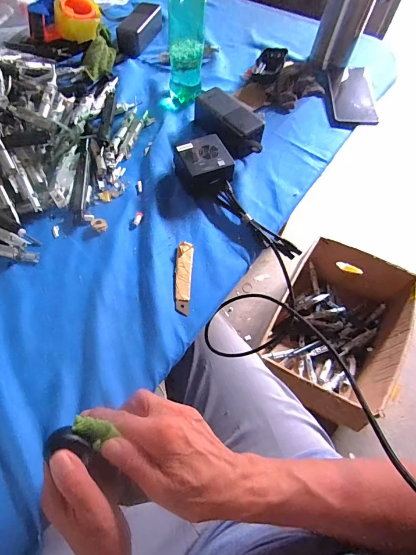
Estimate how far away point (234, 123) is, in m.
0.546
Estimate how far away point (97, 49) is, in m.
0.695
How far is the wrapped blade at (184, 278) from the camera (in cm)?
46.1
